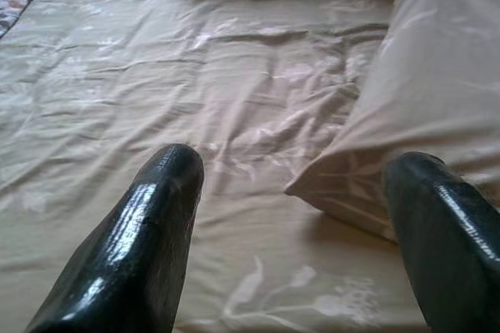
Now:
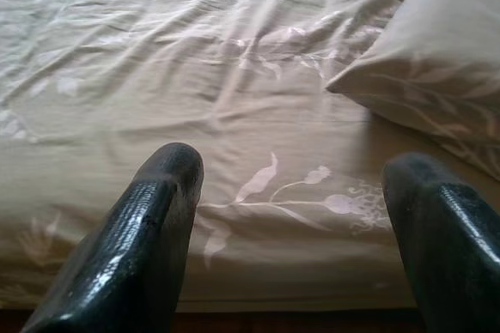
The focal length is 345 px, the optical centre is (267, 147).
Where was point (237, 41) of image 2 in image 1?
[210, 145]
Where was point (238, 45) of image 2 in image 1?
[211, 149]
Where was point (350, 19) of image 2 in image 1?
[313, 118]
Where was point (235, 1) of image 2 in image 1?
[204, 105]
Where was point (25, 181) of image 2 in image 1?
out of view
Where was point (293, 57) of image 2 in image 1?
[264, 157]
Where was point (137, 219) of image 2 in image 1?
on the gripper
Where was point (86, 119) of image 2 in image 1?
[56, 237]
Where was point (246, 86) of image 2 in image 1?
[223, 189]
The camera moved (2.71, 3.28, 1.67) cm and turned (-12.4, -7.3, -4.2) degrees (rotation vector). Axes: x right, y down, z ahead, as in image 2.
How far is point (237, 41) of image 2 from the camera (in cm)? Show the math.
Same point in image 1: (210, 145)
Lens distortion: small
With the camera's turn undone = (210, 145) rotated by (12.4, 7.3, 4.2) degrees = (257, 67)
Parallax in y = 67 - 41 = 26 px
Pixels from centre = 67 - 147 = -80 px
Depth = (focal length · move down - pixels from centre · move ahead) / parallax = (345 · 3.28 - (-80) · 1.67) / 26 = (1131.6 - (-133.6)) / 26 = 1265.2 / 26 = 48.7 cm
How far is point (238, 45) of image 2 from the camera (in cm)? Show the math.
Same point in image 1: (211, 149)
Lens distortion: small
With the camera's turn undone = (211, 149) rotated by (12.4, 7.3, 4.2) degrees = (258, 71)
Parallax in y = 71 - 45 = 26 px
Pixels from centre = 71 - 147 = -76 px
Depth = (focal length · move down - pixels from centre · move ahead) / parallax = (345 · 3.28 - (-76) · 1.67) / 26 = (1131.6 - (-126.92)) / 26 = 1258.52 / 26 = 48.4 cm
